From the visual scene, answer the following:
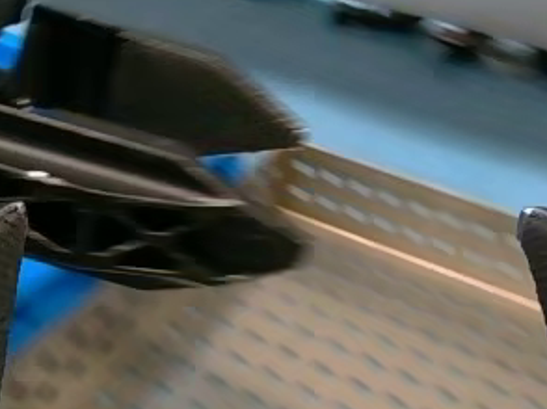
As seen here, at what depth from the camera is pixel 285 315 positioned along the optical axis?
0.303 meters

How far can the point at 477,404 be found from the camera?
0.279 metres

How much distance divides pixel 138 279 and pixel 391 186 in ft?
0.787

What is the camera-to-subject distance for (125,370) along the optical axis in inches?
10.37

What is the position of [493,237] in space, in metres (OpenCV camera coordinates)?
(0.097, 0.014, 0.341)

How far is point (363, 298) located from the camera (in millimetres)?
322

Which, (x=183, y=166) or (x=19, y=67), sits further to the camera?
(x=19, y=67)

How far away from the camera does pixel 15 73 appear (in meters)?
0.166

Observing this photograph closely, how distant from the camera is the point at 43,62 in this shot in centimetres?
17.3

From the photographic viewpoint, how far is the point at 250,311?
30.1cm

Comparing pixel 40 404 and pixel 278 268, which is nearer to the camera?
pixel 278 268

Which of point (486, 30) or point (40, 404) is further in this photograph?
point (486, 30)

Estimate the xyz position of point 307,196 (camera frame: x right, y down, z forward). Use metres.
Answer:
(0.016, -0.004, 0.369)

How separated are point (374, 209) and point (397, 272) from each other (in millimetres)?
34

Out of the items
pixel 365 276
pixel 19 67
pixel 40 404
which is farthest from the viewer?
pixel 365 276

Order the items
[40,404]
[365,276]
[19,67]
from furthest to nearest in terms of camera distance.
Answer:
[365,276] → [40,404] → [19,67]

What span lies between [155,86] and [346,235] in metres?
0.198

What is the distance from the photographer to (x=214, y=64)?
0.587 ft

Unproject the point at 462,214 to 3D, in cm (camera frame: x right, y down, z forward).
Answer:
(8.4, 0.4, 34.5)

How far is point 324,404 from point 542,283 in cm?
17.5

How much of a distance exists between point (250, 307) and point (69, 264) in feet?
0.593

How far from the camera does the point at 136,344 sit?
27.5 centimetres

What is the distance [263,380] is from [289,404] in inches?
0.53
